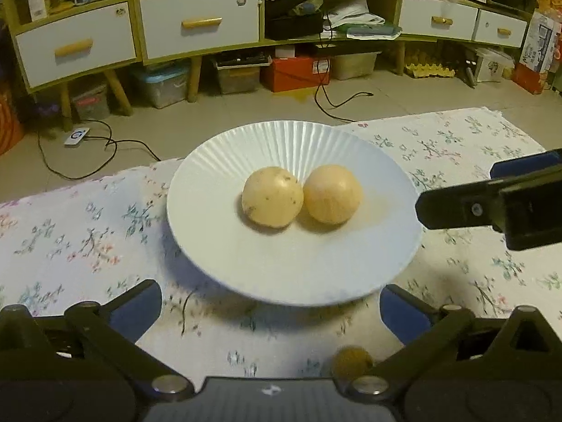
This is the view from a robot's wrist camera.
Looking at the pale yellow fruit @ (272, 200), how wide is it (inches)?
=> Approx. 2.0in
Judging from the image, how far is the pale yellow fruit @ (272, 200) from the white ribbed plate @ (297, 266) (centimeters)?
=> Approx. 5.6cm
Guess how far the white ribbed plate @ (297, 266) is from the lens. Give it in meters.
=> Approx. 0.258m
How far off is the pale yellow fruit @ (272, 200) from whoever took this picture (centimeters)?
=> Approx. 27.2cm
